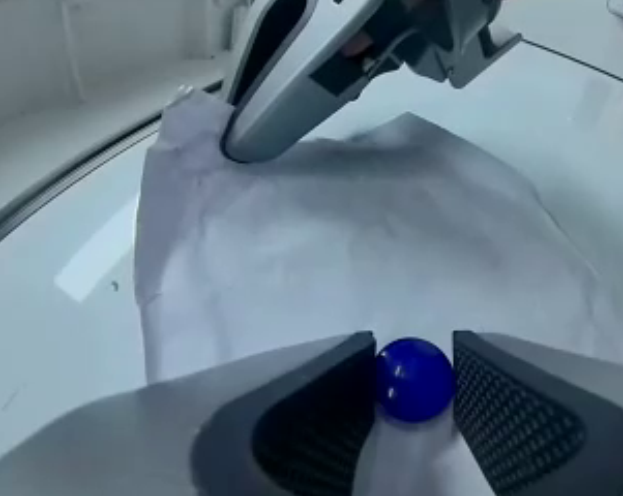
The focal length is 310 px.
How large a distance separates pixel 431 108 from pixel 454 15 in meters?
0.153

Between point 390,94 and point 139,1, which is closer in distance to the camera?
point 390,94

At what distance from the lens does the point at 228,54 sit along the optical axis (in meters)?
1.696

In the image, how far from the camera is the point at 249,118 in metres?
0.135

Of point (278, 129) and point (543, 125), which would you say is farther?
point (543, 125)

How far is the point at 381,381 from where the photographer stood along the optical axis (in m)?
0.105

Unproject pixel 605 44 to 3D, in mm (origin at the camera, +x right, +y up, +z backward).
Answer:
(1744, 1211, -1077)

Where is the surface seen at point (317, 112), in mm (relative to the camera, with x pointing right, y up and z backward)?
(1, 58, -130)

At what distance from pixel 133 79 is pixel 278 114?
1625mm

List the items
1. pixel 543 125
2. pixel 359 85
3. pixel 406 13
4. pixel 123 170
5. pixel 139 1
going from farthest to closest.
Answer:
1. pixel 139 1
2. pixel 543 125
3. pixel 123 170
4. pixel 359 85
5. pixel 406 13

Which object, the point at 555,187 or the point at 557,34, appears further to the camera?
the point at 557,34

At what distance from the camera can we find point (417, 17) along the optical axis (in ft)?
0.330

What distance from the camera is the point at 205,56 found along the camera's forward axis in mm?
1615

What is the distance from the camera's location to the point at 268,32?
140mm

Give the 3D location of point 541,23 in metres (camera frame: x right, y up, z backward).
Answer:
(1.354, 1.372, -1.244)

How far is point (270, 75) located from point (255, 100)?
0.013 m

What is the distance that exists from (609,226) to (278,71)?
0.720 feet

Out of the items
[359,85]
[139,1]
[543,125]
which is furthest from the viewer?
[139,1]

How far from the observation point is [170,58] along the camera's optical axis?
59.60 inches

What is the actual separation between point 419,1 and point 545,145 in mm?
191

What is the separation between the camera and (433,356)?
4.11 inches

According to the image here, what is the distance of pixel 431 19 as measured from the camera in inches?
3.93

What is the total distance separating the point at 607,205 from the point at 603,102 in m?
0.311
